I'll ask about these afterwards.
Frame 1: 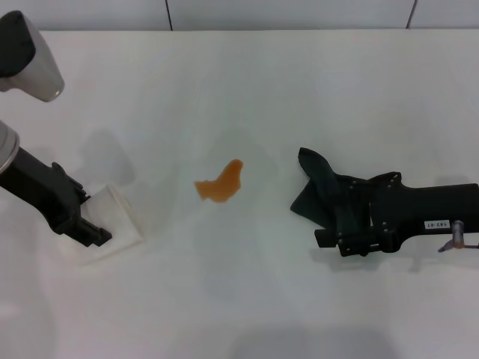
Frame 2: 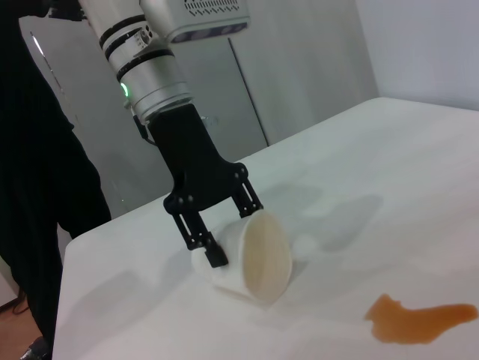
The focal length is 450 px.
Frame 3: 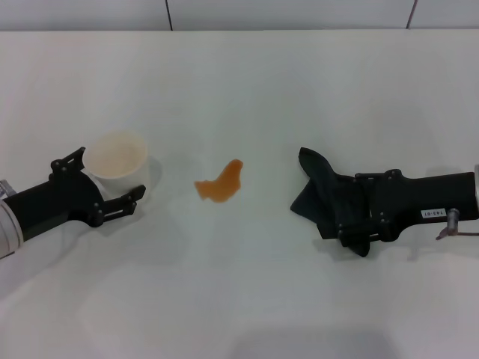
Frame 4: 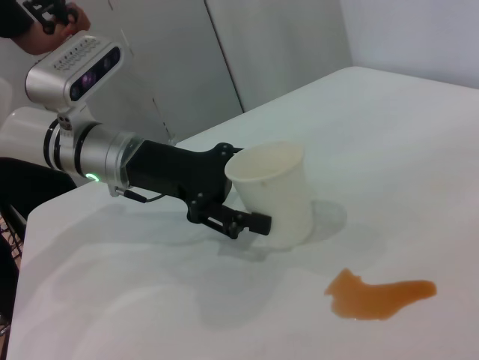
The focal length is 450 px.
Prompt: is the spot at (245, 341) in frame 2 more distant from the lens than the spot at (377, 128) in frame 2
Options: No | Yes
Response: No

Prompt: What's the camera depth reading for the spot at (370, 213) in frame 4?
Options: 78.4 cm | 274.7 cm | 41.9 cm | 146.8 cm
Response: 41.9 cm

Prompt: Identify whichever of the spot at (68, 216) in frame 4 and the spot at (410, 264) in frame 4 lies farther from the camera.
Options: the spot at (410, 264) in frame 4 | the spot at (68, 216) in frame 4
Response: the spot at (68, 216) in frame 4

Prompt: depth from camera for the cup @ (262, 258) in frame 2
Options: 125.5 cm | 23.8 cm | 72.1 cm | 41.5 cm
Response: 41.5 cm

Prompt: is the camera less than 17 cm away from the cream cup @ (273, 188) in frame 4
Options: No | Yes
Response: No

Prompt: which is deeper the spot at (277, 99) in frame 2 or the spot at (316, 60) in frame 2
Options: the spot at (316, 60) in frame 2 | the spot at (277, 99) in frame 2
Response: the spot at (277, 99) in frame 2

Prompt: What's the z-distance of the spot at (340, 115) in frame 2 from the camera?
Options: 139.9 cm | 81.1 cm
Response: 81.1 cm

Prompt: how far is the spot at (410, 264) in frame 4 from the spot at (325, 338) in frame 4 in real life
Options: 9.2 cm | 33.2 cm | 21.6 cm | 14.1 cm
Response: 9.2 cm

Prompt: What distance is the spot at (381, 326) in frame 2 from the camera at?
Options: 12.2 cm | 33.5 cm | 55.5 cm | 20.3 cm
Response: 33.5 cm

